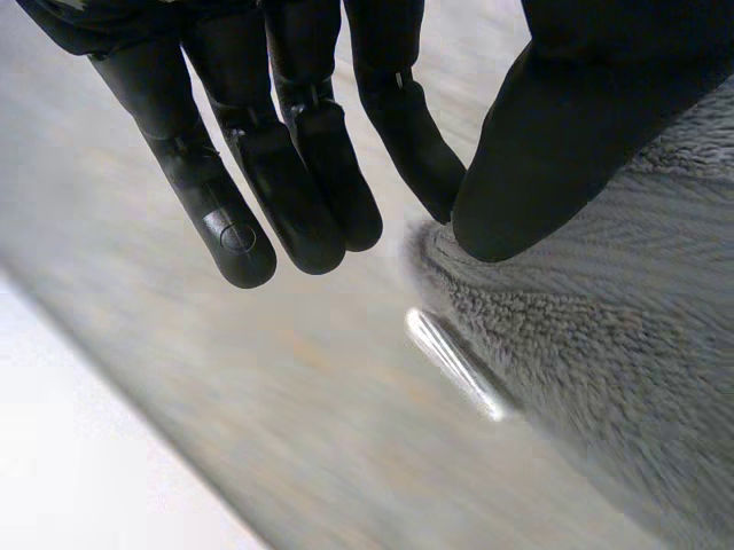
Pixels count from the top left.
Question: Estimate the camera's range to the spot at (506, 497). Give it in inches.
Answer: 19.2 in

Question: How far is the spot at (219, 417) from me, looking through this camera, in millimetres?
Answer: 609 mm

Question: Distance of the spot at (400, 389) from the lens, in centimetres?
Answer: 54.0 cm

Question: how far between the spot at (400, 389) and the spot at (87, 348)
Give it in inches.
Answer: 19.7 in

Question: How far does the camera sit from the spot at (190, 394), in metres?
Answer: 0.629 m

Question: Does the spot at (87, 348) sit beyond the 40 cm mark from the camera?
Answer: yes

